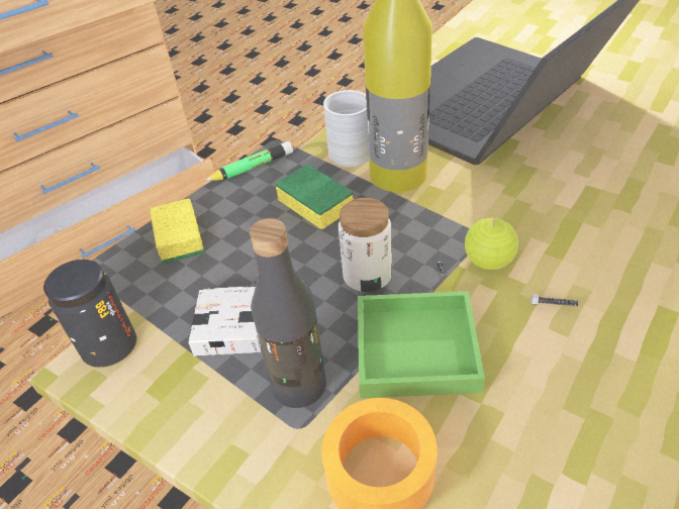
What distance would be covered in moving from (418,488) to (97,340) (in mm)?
378

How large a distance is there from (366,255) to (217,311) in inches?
7.34

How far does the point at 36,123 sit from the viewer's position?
166.4cm

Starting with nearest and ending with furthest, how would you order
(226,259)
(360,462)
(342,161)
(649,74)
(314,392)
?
(360,462) < (314,392) < (226,259) < (342,161) < (649,74)

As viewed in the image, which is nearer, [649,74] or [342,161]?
[342,161]

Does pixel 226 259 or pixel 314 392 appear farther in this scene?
pixel 226 259

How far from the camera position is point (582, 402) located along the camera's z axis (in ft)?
2.131

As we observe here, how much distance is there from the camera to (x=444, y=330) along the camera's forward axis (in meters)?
0.727

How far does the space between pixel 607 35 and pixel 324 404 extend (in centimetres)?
75.9

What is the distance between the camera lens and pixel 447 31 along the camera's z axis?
127.6 cm

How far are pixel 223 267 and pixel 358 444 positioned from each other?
0.315 m

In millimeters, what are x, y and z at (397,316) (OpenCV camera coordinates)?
(70, 75, 747)

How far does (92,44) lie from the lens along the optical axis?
1.651 meters

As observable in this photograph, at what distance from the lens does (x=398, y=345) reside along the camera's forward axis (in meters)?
0.716

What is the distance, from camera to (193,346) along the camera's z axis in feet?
2.359

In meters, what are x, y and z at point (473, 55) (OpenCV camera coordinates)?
(0.255, -0.380, 1.175)

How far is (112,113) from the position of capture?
5.854 feet

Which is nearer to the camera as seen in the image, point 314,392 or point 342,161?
point 314,392

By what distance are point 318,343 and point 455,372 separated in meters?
0.163

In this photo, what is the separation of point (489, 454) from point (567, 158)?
0.525 m

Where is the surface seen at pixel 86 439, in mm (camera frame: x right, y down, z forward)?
(-584, 429, 1483)

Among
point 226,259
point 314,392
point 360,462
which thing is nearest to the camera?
point 360,462

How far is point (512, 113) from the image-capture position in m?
0.852
